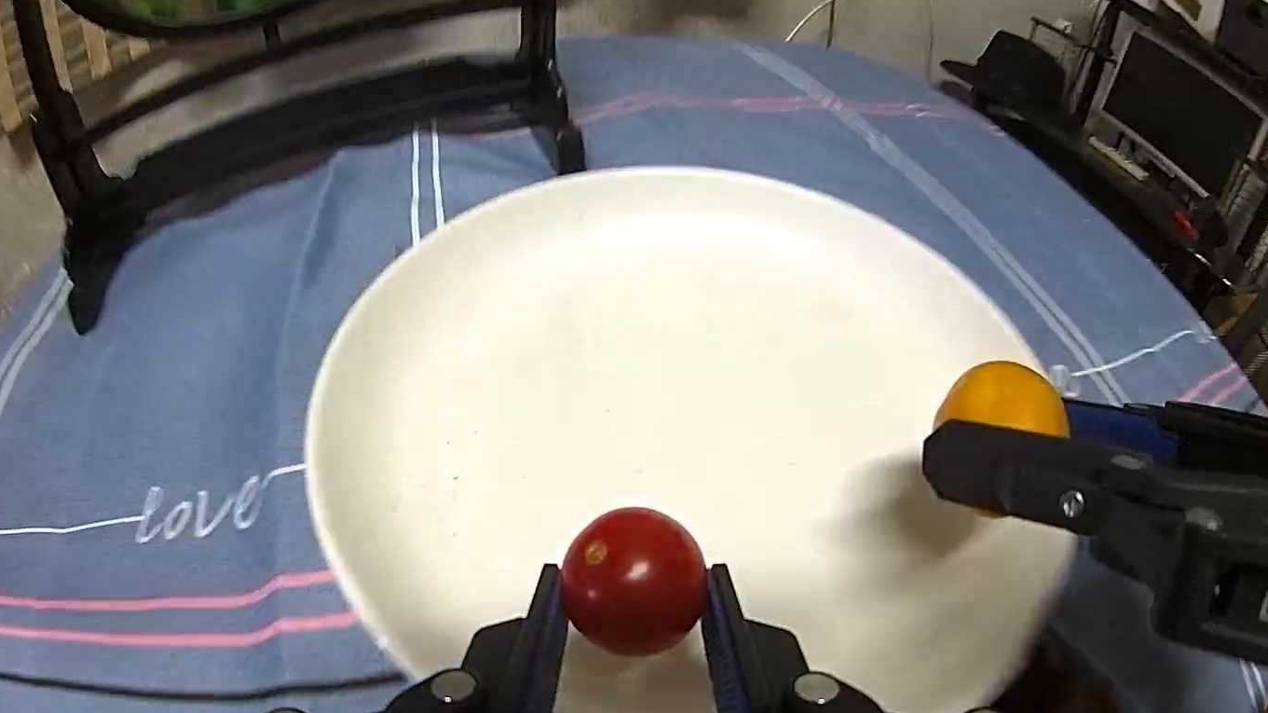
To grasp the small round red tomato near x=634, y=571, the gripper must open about 1.1 inches.
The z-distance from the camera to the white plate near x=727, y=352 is 8.5 inches.
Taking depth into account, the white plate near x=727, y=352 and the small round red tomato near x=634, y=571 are 5.1 inches apart.
